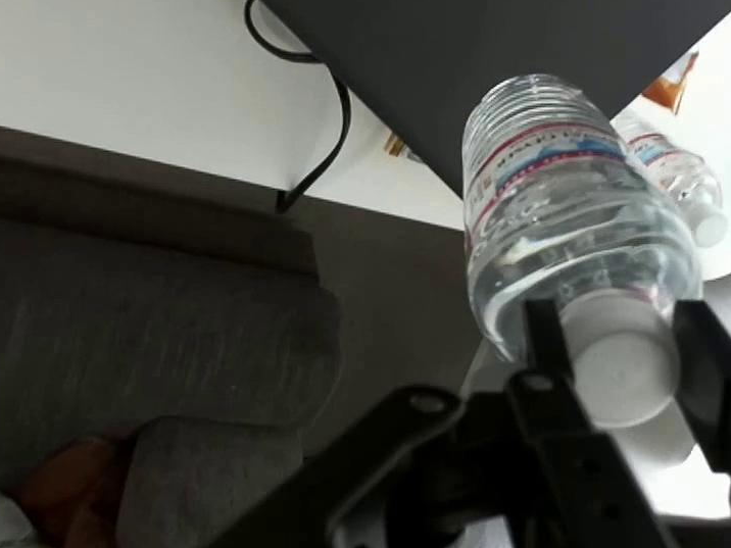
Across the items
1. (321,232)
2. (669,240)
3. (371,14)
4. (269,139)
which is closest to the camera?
(669,240)

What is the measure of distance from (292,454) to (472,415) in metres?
1.049

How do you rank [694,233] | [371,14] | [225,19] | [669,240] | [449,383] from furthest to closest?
[449,383]
[225,19]
[694,233]
[371,14]
[669,240]

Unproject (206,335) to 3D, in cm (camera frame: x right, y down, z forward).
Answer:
(-21.1, 8.3, 106.8)

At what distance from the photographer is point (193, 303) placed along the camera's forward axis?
1075 millimetres

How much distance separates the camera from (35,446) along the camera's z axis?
43.54 inches

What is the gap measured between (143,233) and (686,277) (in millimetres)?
1141

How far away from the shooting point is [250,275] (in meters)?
1.165

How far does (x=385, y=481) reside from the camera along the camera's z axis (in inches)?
4.03

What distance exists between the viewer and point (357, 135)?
600mm

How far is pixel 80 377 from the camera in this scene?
3.407 ft

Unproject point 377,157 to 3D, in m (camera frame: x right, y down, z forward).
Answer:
(0.011, -0.095, 0.614)

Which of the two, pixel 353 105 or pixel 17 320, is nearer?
pixel 353 105

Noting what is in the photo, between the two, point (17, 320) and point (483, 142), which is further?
point (17, 320)

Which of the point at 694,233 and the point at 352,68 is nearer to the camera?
the point at 352,68

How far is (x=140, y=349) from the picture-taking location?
104.4 centimetres

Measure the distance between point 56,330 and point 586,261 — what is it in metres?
0.944

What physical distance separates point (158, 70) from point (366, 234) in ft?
3.183

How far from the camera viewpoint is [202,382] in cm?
108.4

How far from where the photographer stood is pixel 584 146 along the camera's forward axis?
0.681ft

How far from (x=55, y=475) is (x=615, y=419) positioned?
110.7 cm

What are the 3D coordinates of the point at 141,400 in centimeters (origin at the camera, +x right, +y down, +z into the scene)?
(-29.8, 17.2, 108.0)

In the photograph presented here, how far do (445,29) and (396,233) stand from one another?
3.850 feet
